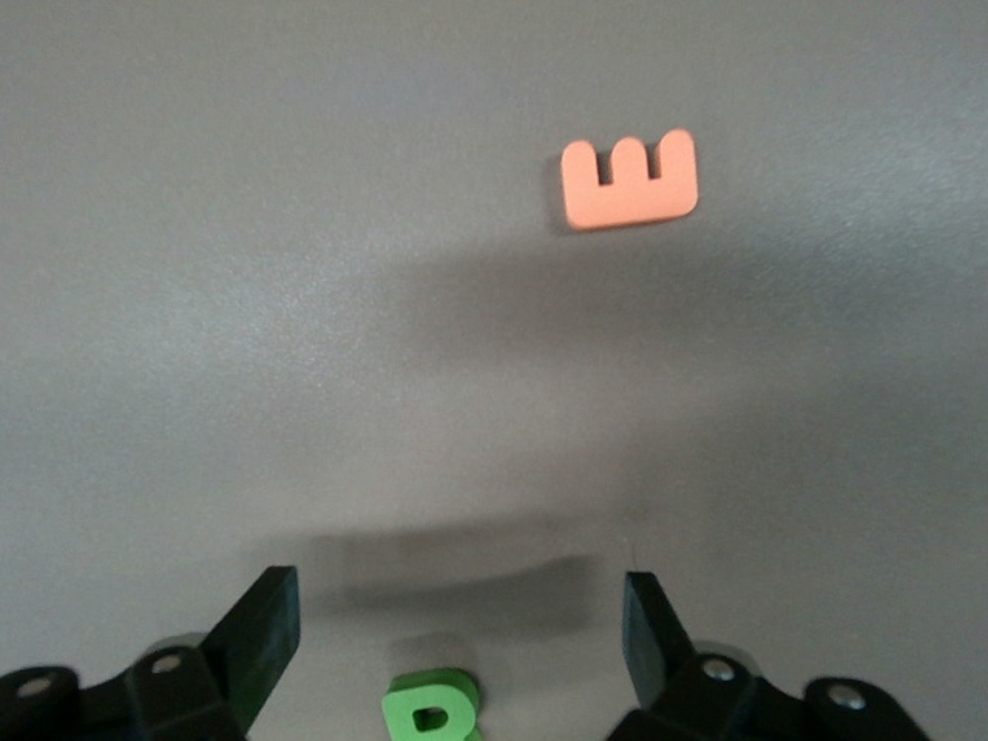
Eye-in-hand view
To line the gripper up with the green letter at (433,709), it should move eight millimetres to the left and thirty-three millimetres down.
